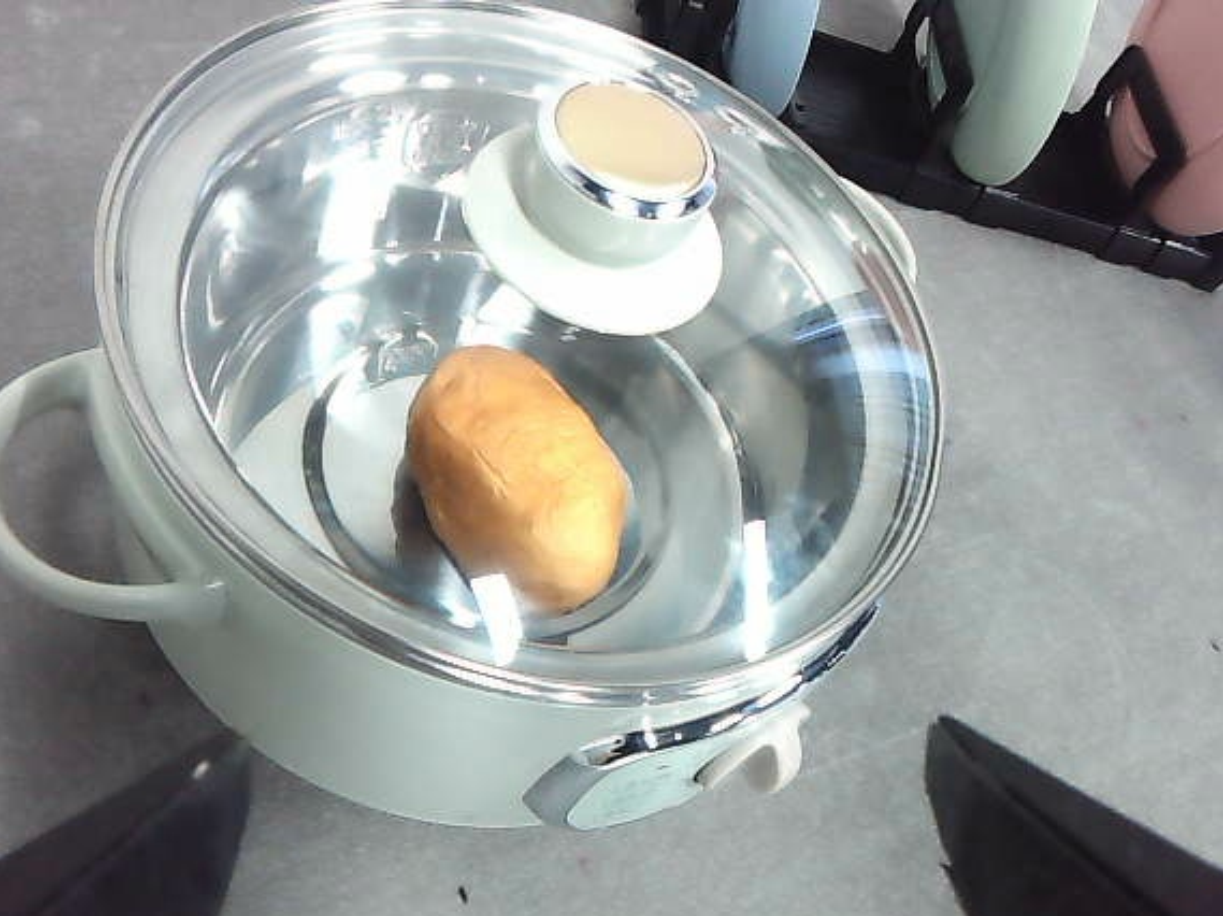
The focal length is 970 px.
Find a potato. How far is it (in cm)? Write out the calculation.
Position in the image: (516, 476)
Opposite edges: (453, 354), (579, 606)
Span in pixels = √((579 − 453)² + (606 − 354)²) = 282 px
True span ≈ 8.9 cm
Depth = focal length × true span / span in pixels = 970 × 8.9 / 282 = 30.6 cm
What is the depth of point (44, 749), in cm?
31.2
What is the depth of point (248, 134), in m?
0.286
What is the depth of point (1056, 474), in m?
0.521
